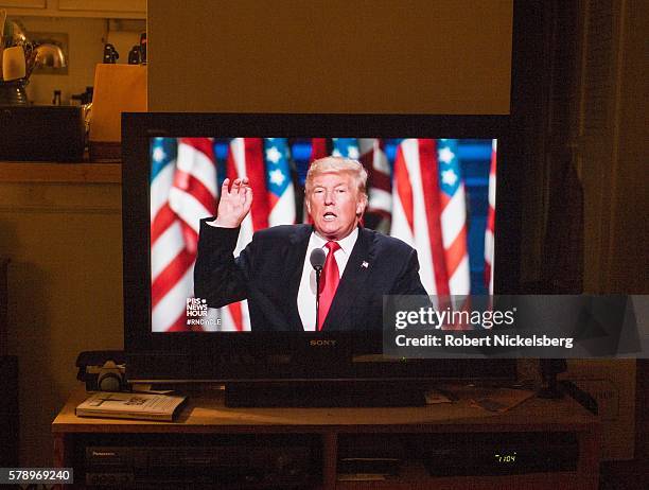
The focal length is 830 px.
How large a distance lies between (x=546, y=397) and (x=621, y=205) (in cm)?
110

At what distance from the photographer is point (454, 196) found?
1957mm

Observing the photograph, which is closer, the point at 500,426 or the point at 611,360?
the point at 500,426

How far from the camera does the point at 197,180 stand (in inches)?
75.2

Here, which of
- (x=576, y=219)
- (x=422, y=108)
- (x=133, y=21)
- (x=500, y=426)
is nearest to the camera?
(x=500, y=426)

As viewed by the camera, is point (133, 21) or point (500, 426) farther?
point (133, 21)

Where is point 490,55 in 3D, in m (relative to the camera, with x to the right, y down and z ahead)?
(0.45, -0.51, 2.25)

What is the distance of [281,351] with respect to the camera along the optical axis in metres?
1.99

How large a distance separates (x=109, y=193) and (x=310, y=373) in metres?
0.91

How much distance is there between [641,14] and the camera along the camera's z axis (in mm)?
2918

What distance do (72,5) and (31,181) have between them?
2504 millimetres

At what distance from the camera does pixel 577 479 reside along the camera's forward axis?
1991 millimetres

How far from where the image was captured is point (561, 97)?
11.3 feet

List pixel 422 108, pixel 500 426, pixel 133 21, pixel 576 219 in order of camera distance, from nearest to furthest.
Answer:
pixel 500 426, pixel 422 108, pixel 576 219, pixel 133 21

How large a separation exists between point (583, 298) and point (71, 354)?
155 cm

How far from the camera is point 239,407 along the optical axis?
1965mm

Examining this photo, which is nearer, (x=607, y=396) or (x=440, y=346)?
(x=440, y=346)

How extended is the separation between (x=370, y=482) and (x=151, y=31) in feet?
4.13

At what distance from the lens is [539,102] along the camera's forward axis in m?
3.55

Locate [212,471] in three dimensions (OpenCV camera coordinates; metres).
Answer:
(-0.26, 0.52, 1.90)

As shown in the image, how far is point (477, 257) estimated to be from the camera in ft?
6.51

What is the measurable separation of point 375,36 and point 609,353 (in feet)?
3.74

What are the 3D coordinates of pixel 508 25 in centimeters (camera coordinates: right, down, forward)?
(50, -59, 224)
